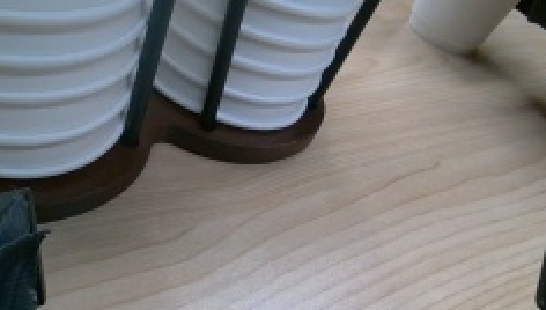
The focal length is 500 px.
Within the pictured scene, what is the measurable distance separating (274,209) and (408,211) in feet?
0.235

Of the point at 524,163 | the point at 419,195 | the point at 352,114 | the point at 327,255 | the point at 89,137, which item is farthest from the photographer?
the point at 524,163

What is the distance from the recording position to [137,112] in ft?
0.608

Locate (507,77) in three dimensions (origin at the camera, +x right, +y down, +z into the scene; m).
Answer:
(0.187, -0.061, 0.422)

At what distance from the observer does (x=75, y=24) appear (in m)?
0.134

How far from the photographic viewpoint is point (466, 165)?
296 millimetres

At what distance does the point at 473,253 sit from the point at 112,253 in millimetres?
165

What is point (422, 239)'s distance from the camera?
0.232 m

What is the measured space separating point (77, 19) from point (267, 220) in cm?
11.0

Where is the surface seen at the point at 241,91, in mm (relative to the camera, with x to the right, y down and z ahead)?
(-14, -26, 213)

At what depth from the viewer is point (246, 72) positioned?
8.19 inches

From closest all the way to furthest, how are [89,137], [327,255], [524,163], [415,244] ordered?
1. [89,137]
2. [327,255]
3. [415,244]
4. [524,163]

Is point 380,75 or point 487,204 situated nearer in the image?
point 487,204

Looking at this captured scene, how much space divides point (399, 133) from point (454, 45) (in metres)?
0.158

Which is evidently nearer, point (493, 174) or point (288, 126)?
point (288, 126)

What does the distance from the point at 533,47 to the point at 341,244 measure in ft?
1.269

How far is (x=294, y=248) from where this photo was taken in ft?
0.658

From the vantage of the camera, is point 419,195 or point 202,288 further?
point 419,195

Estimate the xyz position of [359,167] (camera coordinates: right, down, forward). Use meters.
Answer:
(0.043, 0.007, 0.258)

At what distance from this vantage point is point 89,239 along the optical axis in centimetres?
17.0

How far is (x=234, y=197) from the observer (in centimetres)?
21.1

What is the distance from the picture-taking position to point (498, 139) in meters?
0.332
